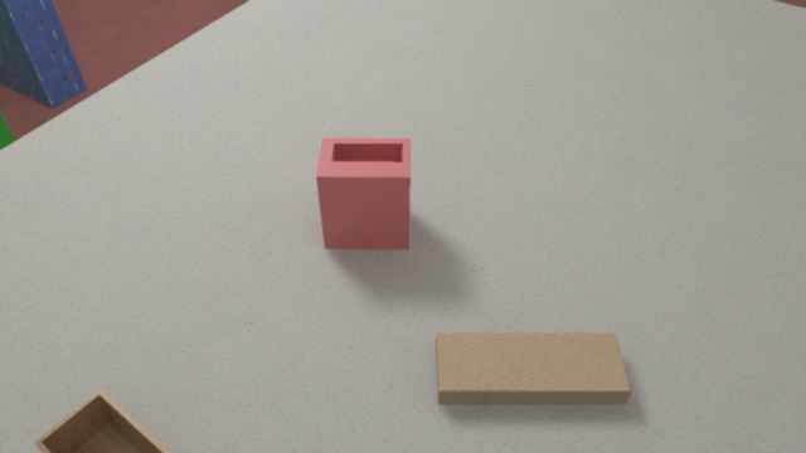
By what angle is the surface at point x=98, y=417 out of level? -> ~90 deg.
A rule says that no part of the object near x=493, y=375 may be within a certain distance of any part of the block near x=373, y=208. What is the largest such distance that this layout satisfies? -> ~0.10 metres.
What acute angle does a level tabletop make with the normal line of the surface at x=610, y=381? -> ~90 deg.
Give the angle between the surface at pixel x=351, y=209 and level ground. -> ~90 deg.
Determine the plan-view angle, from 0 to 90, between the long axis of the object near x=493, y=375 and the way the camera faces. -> ~90 deg.
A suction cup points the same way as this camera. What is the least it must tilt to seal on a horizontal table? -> ~44 deg.
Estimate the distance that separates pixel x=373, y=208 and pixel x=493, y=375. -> ~0.16 metres.
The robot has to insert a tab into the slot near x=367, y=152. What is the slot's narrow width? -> ~0.02 metres.
